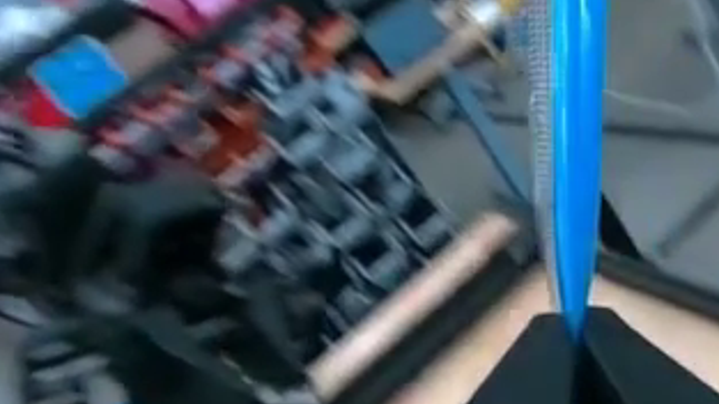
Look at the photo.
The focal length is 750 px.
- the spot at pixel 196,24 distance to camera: 2.25 m
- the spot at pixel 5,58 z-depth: 3.31 m
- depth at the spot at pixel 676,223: 2.21 m
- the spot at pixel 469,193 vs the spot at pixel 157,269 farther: the spot at pixel 469,193
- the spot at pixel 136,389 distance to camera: 0.45 m
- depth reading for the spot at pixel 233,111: 2.27 m
